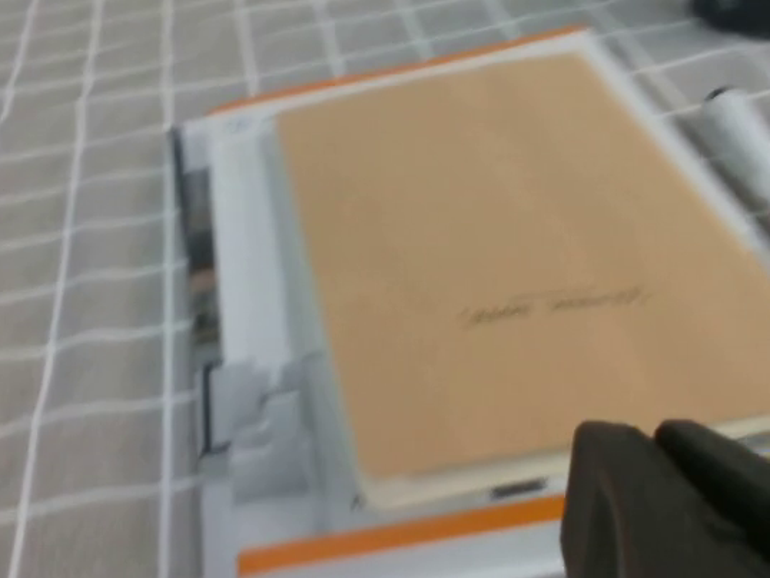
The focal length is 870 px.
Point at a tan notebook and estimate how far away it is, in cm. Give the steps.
Location: (527, 278)
Edge pixels: (320, 304), (719, 220)
Span in pixels = sqrt((719 - 320)^2 + (304 - 220)^2) = 408 px
True span ≈ 14.0 cm
Depth = focal length * true span / span in pixels = 870 * 14.0 / 408 = 29.9 cm
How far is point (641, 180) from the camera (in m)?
0.323
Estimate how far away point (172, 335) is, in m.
0.353
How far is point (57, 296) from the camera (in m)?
0.386
